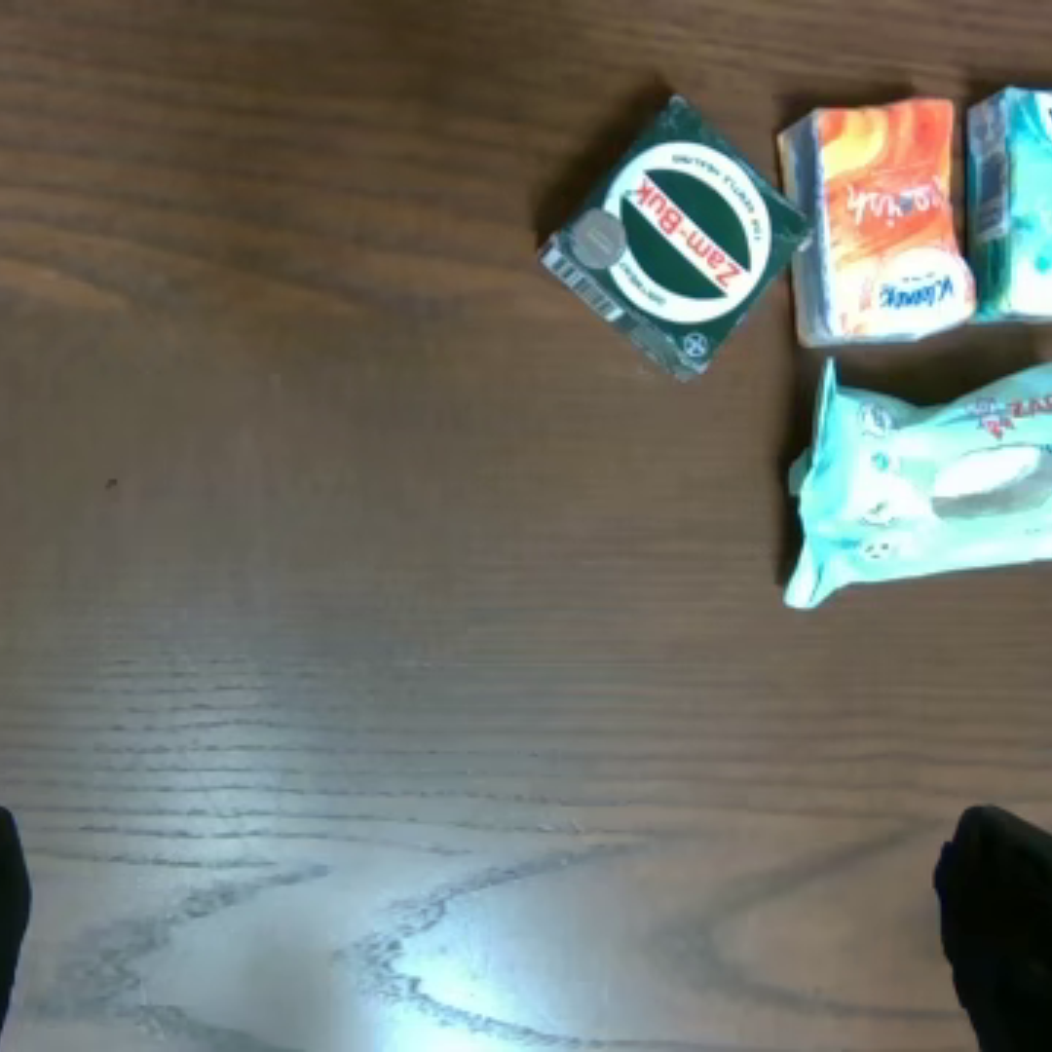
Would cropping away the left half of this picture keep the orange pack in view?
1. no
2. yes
2
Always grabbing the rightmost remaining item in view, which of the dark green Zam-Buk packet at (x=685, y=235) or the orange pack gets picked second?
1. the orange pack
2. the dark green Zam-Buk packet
2
